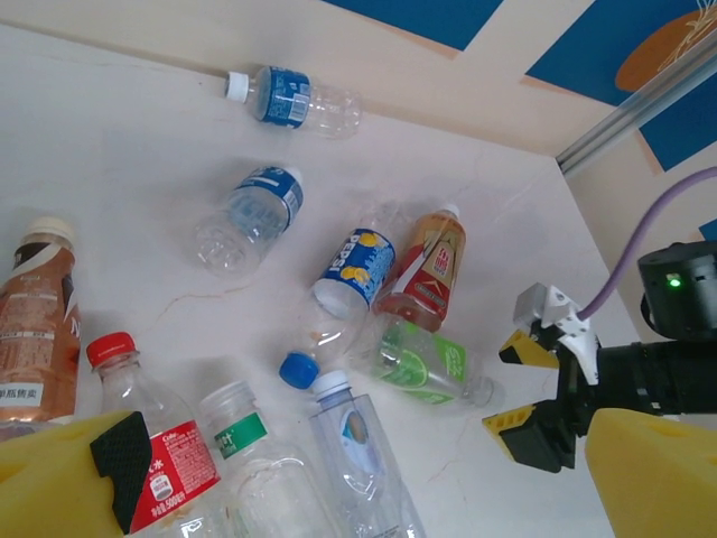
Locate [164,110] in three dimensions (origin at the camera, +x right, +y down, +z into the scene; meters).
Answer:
(-0.209, -0.169, 0.469)

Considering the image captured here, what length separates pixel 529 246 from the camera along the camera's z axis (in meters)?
0.68

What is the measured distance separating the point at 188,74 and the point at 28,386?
1.269 ft

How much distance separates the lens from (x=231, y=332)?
15.56 inches

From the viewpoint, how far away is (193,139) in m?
0.47

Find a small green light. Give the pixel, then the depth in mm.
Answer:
[672, 280], 300 mm

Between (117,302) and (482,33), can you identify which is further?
(482,33)

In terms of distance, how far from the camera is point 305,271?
0.46 meters

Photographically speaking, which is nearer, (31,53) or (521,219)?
(31,53)

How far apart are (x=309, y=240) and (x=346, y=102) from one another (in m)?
0.19

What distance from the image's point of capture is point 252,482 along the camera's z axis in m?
0.32

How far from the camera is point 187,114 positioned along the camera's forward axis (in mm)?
482

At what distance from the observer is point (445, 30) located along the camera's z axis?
551 mm

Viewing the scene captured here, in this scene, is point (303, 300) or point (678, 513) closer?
point (678, 513)

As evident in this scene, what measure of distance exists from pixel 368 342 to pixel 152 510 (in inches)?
9.03

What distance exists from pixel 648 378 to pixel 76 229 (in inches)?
18.75

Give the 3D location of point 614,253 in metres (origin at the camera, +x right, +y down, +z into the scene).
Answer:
(0.476, -0.027, 0.815)

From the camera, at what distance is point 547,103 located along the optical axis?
722mm
